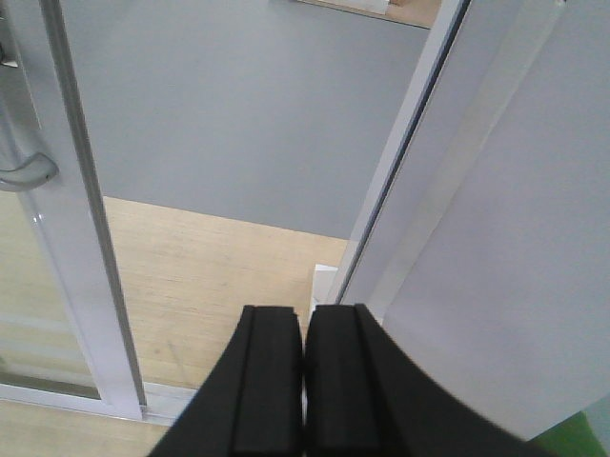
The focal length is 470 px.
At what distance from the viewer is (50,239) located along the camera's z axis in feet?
1.874

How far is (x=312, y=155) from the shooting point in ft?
5.844

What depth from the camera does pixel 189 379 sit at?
112.2 centimetres

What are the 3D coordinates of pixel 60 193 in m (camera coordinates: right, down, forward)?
(-0.262, -0.021, 0.515)

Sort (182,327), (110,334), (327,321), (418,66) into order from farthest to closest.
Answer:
(182,327), (110,334), (418,66), (327,321)

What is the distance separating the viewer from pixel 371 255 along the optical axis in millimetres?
572

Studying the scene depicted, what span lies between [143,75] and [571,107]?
1612 mm

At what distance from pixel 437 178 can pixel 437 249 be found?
108 millimetres

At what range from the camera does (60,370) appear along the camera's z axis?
0.943m

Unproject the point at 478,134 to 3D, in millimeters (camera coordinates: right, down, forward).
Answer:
(158, -71, 428)

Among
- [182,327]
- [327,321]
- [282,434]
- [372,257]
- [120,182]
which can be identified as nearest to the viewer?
[282,434]

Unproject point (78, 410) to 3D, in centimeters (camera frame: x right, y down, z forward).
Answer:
(-46.6, 41.2, 99.0)

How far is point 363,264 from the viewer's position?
58.5 centimetres

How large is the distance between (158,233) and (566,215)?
122.7 centimetres

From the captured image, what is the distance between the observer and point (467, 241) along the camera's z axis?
0.501 metres

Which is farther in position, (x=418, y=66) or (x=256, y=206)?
(x=256, y=206)

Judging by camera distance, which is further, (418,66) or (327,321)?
(418,66)

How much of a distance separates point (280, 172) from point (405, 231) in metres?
1.189

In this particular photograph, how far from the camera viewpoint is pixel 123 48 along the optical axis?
179.8cm

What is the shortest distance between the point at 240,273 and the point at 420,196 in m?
0.971

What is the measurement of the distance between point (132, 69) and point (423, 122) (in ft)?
5.051

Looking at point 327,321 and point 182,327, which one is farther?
point 182,327

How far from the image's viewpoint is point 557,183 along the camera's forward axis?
0.387m
